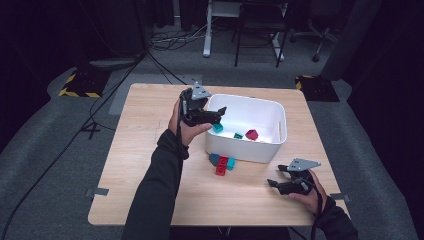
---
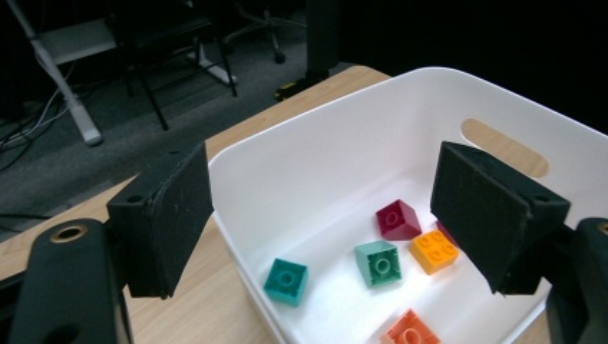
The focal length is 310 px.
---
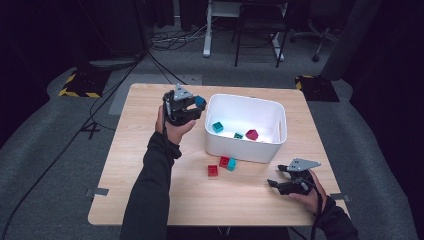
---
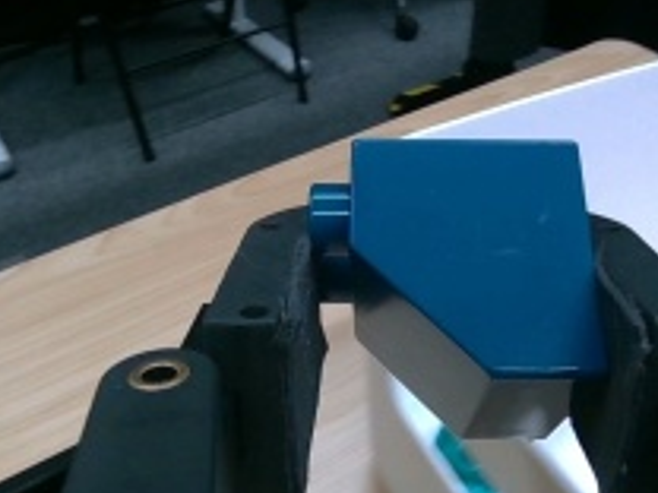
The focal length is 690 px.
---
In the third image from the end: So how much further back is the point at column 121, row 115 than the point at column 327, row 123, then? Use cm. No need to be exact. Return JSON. {"answer_cm": 145}
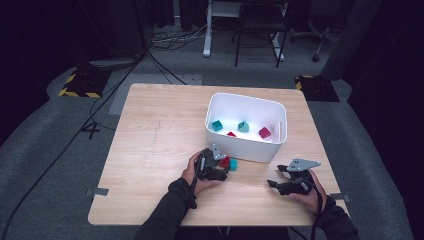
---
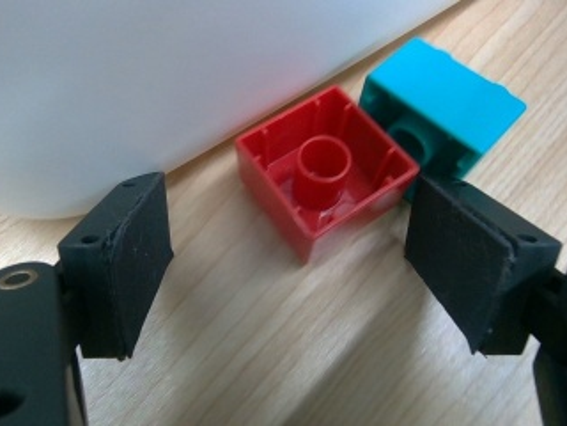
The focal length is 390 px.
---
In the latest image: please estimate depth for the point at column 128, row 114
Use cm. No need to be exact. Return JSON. {"answer_cm": 8}
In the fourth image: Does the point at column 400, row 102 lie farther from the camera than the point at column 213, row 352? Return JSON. {"answer": true}
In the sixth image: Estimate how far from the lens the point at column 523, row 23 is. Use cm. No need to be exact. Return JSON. {"answer_cm": 14}
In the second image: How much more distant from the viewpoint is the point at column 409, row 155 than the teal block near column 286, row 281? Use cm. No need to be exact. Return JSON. {"answer_cm": 9}
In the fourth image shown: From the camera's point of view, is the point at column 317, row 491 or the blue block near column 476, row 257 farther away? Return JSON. {"answer": "point at column 317, row 491"}
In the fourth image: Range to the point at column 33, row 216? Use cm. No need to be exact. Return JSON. {"answer_cm": 156}
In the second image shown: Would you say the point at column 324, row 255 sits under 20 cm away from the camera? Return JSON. {"answer": false}
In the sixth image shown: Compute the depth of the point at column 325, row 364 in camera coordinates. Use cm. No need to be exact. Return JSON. {"answer_cm": 9}
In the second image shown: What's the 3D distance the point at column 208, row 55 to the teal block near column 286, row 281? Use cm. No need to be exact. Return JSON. {"answer_cm": 216}
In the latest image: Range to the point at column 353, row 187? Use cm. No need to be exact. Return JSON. {"answer_cm": 11}
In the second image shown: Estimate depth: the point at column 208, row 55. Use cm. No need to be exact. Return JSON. {"answer_cm": 213}
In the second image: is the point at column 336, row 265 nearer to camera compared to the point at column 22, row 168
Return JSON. {"answer": true}
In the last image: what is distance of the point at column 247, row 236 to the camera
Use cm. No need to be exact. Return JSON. {"answer_cm": 11}
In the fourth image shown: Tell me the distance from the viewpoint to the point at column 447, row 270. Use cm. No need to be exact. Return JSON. {"answer_cm": 10}
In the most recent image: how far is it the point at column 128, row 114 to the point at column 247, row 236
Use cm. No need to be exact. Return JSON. {"answer_cm": 4}
